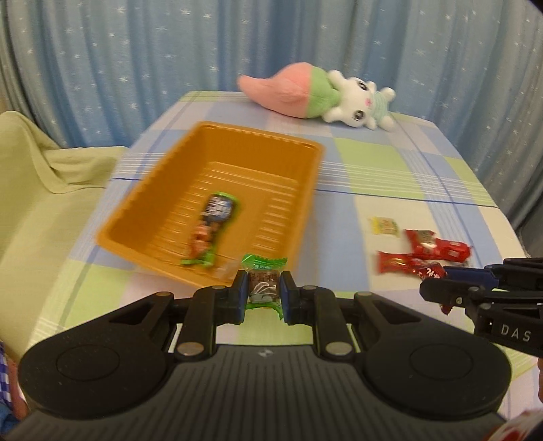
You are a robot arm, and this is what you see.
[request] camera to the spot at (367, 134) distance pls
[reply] Approximately 0.540 m.
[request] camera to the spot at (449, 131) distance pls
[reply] Approximately 0.773 m.
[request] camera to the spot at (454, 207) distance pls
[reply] Approximately 0.383 m.
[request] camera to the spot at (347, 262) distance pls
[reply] Approximately 0.306 m.
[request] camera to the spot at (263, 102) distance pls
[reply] Approximately 0.574 m.
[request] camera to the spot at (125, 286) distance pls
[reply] Approximately 0.267 m.
